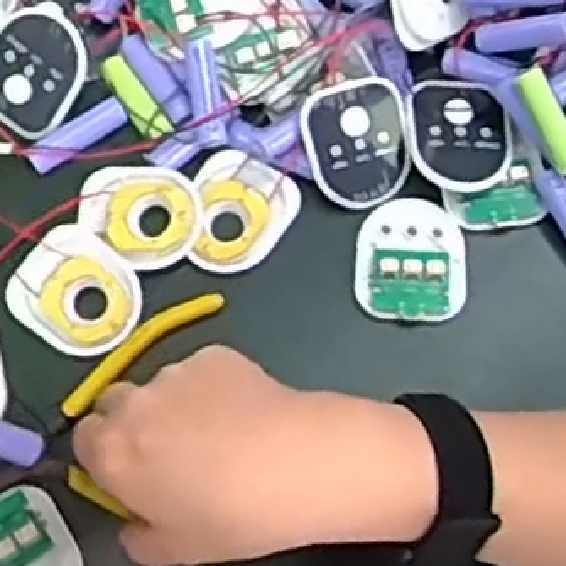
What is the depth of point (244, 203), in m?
0.51
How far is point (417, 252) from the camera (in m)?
0.50
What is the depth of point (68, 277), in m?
0.49
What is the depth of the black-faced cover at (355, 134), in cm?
51.4
